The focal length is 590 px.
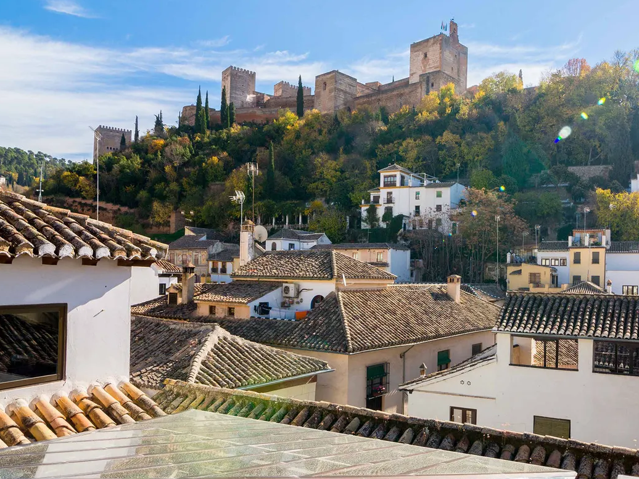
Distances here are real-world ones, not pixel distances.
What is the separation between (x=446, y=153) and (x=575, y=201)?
14.4 metres

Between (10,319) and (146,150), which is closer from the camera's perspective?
(10,319)

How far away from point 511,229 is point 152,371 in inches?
1392

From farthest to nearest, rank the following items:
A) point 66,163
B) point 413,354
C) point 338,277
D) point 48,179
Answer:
point 66,163, point 48,179, point 338,277, point 413,354

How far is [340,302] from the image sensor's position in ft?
67.7

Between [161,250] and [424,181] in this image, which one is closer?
[161,250]

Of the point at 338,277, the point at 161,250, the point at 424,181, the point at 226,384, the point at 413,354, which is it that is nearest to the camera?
the point at 161,250

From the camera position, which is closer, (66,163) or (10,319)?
(10,319)

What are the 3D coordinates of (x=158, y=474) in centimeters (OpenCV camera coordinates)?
(-77, 116, 313)

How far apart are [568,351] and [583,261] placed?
2475 centimetres

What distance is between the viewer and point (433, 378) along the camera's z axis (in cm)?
1587

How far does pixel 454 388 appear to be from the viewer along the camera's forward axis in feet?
50.9

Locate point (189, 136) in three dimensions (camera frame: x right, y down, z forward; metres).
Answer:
(-15.28, -12.48, 74.17)

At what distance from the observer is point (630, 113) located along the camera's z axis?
54.6 m

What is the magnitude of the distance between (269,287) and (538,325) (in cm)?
1376

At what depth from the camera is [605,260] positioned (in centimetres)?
3735

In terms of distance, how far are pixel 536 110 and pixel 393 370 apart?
46.8 m

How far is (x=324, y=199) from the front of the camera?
59.5m

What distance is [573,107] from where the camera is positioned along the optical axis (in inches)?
2231

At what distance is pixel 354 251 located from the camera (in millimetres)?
42482

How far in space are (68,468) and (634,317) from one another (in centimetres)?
1370

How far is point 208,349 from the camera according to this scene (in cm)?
1521

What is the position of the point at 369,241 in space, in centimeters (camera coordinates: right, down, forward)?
(430, 18, 4916)
